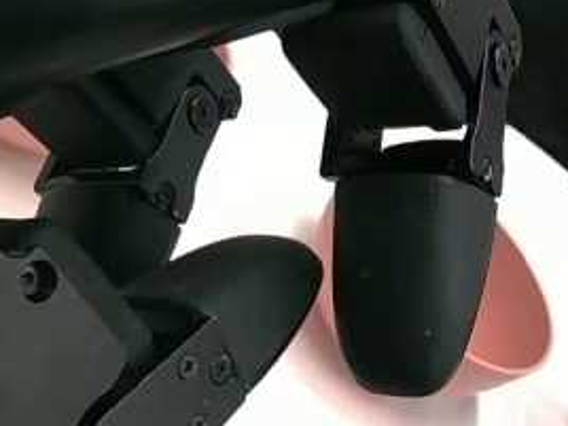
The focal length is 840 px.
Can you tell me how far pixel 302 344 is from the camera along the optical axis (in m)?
0.342

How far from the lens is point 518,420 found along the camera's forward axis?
0.402 meters

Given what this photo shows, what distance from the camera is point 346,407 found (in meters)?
0.332

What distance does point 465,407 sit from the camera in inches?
14.99

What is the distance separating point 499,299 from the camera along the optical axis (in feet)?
1.266
